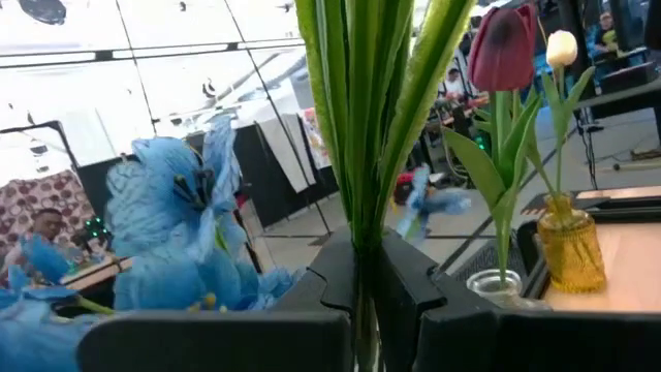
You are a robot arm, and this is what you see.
### How far off is point 437,29 from whoever took this picture, in centimetres? Answer in a sentence.
Relative to the camera, point 437,29 sits at a depth of 8 cm.

### Estimate the camera's range to point 365,186. Report lengths in centimetres. Answer in a sentence.
Relative to the camera, point 365,186 sits at a depth of 9 cm.

### Is point 611,258 nearer than 20 cm to the camera or not?
No

